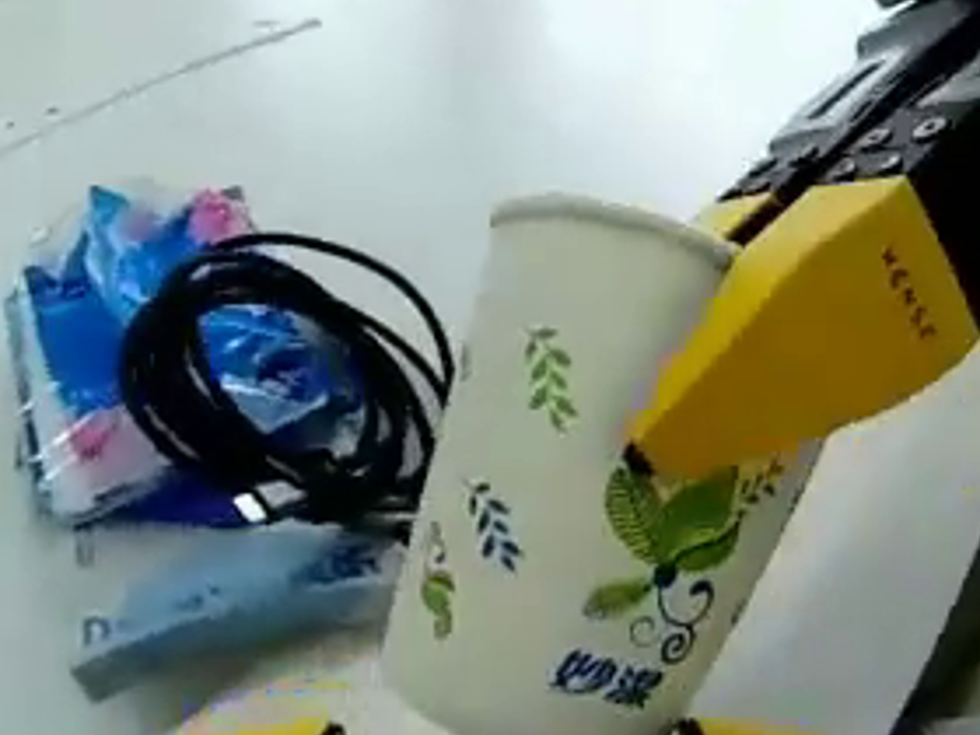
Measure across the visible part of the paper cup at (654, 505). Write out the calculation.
Real size ≈ 5.2 cm
Opposite edges: (438, 450), (777, 537)
Size in the image = √((777 - 438)² + (537 - 450)²) = 350 px
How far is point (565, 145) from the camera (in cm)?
39.8
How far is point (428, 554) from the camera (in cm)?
10.8
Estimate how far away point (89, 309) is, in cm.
24.5
